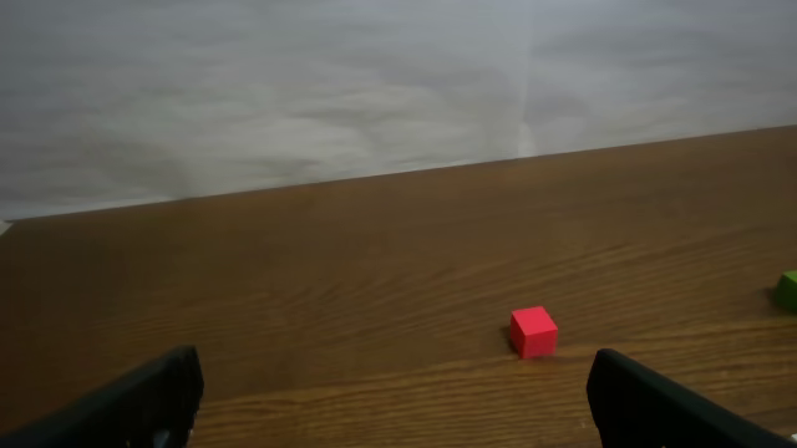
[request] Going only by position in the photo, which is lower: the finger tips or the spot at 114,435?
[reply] the spot at 114,435
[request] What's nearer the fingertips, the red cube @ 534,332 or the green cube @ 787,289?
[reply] the red cube
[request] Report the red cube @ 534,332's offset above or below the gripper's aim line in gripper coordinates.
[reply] down by 13.2 cm
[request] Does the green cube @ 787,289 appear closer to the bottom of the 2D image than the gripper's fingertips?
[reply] no
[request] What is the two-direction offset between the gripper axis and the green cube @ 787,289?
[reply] right by 31.2 cm and down by 11.9 cm
